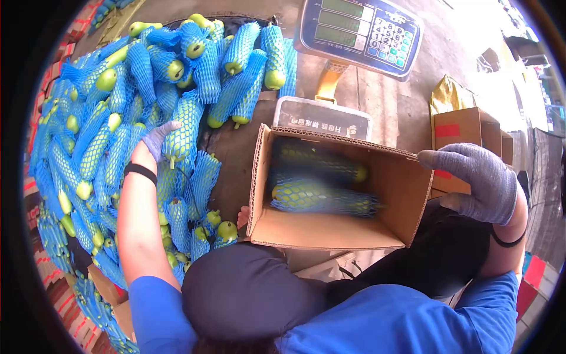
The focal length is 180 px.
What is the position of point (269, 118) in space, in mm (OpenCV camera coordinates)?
(-100, -212, 583)

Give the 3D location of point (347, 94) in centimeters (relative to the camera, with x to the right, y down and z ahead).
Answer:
(17.5, -31.1, 58.1)

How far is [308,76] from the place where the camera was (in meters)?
0.553

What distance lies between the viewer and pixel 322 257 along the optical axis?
64.9 centimetres

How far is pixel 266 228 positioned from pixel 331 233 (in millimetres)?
115

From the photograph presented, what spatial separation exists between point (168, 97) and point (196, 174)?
0.867 ft

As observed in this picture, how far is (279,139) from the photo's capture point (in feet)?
1.380

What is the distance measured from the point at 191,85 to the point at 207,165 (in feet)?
0.917

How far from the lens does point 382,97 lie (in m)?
0.594

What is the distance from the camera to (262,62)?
424 mm

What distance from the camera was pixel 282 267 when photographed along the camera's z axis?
24.1cm

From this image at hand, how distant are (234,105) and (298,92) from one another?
22.2cm

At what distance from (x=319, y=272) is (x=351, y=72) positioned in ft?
2.571

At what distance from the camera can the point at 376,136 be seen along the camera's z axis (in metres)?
0.624

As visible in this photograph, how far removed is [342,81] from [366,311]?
66.5 cm

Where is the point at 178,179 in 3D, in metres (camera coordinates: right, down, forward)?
(-0.365, -0.002, 0.463)

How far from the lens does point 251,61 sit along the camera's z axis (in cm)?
42.4

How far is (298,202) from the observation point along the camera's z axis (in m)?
0.360
